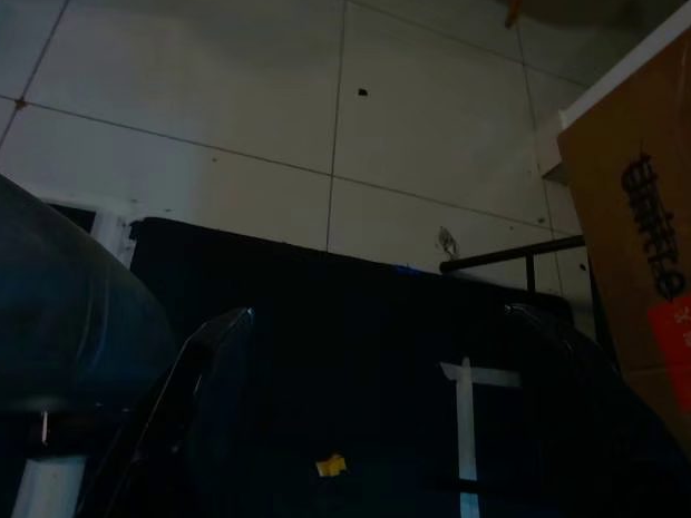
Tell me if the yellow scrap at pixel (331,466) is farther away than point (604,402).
Yes.
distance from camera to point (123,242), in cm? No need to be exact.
77 cm from the camera.
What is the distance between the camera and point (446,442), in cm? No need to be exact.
Around 80 cm.
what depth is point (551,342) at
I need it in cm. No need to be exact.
Its depth is about 9 cm.
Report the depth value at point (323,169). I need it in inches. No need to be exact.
Approximately 37 in.
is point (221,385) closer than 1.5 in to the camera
No.
